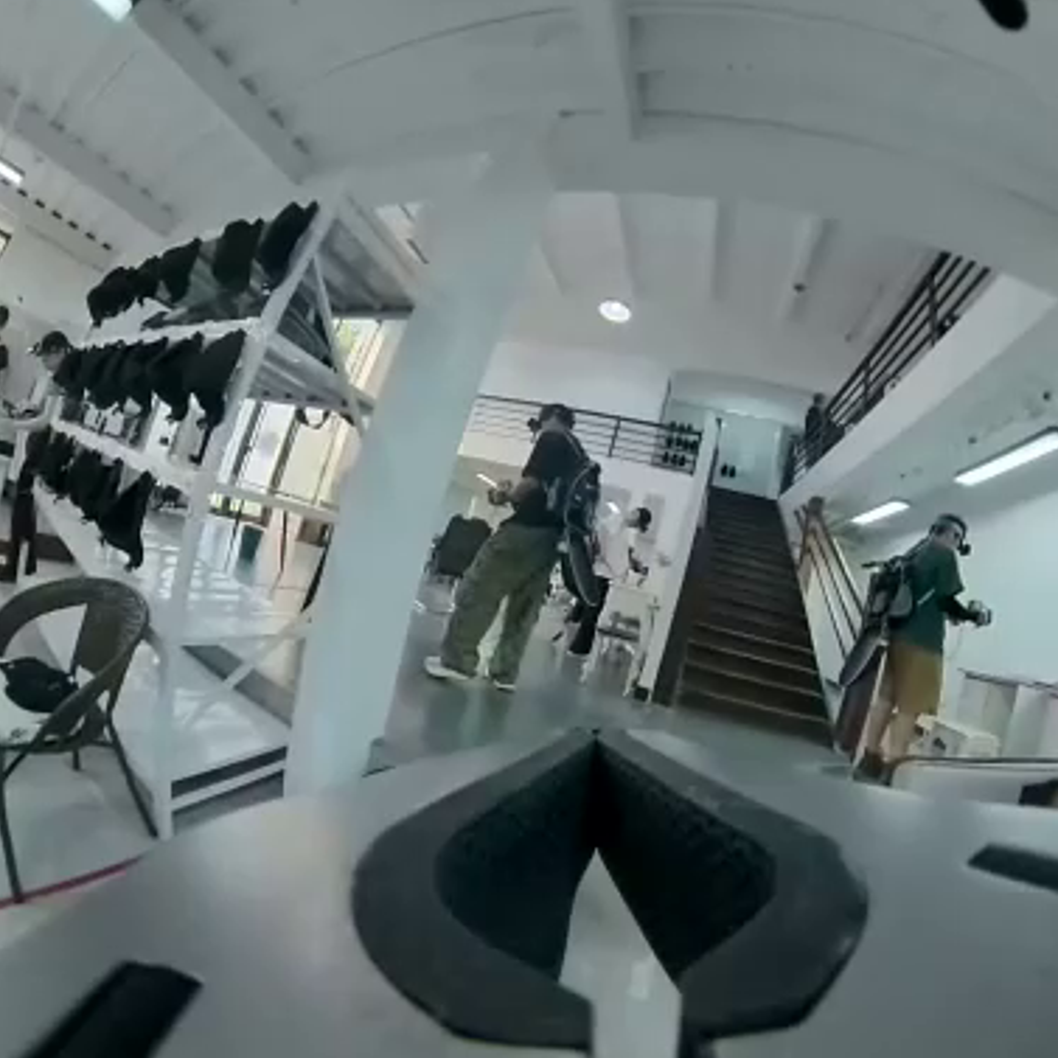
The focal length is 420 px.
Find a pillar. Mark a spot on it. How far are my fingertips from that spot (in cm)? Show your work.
Where the fingertips would meet: pixel (614, 719), depth ≈ 11.0 cm
Pillar: pixel (391, 517), depth ≈ 121.5 cm
Ahead = object depth − fingertip depth = 121.5 − 11.0 = 110.5 cm
Right of the fingertips ≈ -59.4 cm
Down from the fingertips ≈ -7.4 cm
Distance = √(ahead² + right² + down²) = √(110.5² + (-59.4)² + (-7.4)²) = 125.7 cm
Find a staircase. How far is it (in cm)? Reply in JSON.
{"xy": [750, 613], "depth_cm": 387.6}
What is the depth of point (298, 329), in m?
1.125
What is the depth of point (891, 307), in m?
5.535
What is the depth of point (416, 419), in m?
1.224
